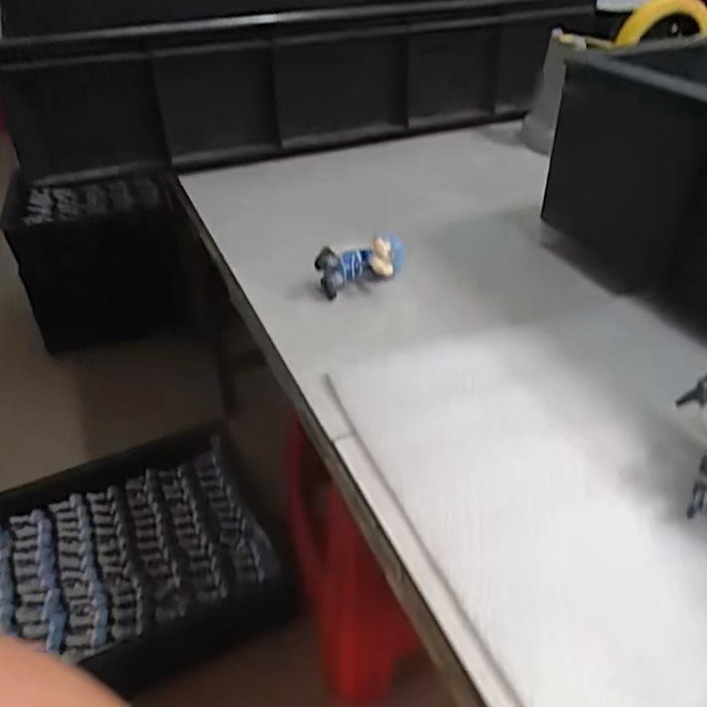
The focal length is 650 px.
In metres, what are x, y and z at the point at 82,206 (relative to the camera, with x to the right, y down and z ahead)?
(-0.681, -0.368, 1.636)

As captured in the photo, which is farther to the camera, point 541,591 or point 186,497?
point 186,497

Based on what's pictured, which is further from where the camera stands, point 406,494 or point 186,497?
point 186,497

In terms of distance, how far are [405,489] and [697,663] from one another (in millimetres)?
123

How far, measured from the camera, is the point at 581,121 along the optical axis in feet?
1.427

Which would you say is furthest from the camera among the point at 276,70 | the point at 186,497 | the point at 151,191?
the point at 151,191

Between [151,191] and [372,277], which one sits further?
[151,191]

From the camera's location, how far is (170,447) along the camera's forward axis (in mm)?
1328

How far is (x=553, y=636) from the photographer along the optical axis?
233 mm

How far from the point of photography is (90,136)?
56.3cm

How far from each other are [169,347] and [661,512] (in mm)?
1516

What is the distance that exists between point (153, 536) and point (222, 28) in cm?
83.4

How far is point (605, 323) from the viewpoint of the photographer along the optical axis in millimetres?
394

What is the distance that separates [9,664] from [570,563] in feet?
0.743

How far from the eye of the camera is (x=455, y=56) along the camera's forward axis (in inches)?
25.40

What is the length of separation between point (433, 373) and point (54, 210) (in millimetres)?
1563

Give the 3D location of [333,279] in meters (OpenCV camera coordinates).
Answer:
(-0.013, -0.048, 0.423)

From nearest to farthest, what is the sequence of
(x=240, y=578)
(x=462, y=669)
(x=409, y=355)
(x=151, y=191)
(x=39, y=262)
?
(x=462, y=669), (x=409, y=355), (x=240, y=578), (x=151, y=191), (x=39, y=262)

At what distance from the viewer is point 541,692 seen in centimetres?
21.8

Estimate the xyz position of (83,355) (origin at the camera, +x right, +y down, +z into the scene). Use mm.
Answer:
(-729, 7, 1759)

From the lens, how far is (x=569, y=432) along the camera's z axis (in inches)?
12.37

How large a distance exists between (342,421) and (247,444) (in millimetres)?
1247

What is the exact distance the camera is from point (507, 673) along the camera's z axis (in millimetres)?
223
